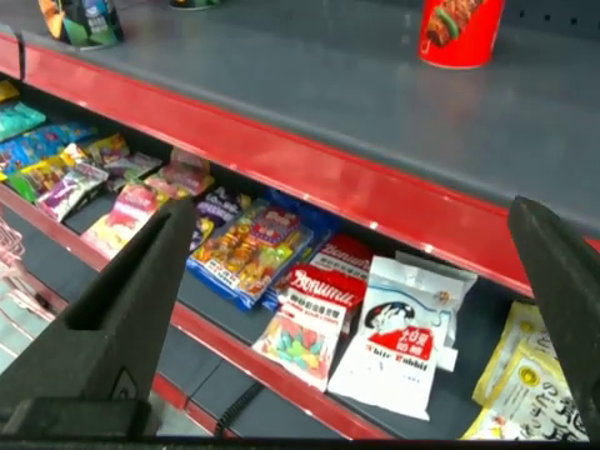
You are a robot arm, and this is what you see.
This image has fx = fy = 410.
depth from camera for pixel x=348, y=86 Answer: 0.346 metres
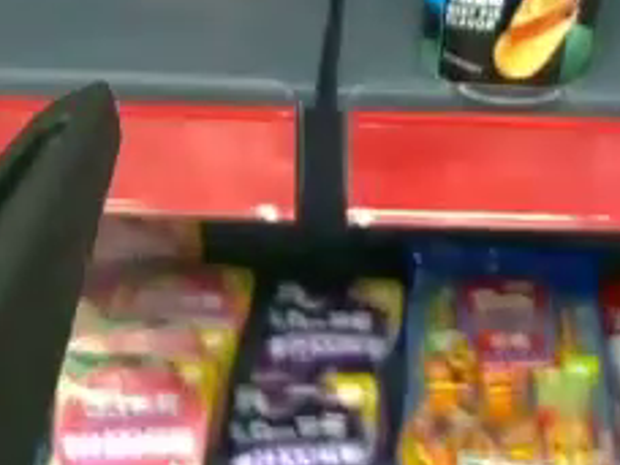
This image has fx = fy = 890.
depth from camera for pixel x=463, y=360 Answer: 0.666 metres
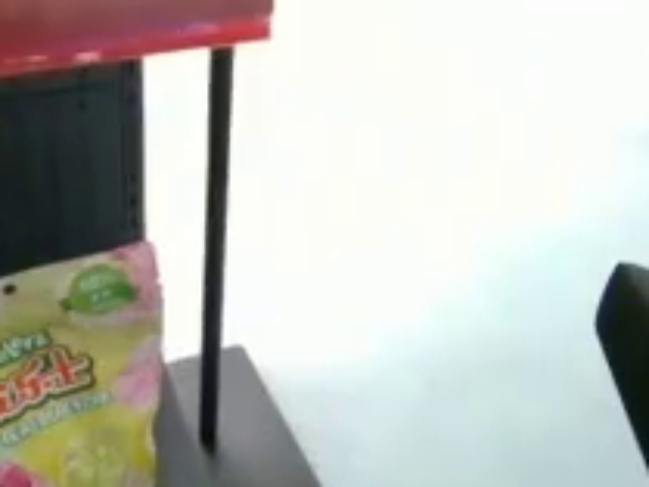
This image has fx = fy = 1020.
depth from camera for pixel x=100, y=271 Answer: 0.558 metres
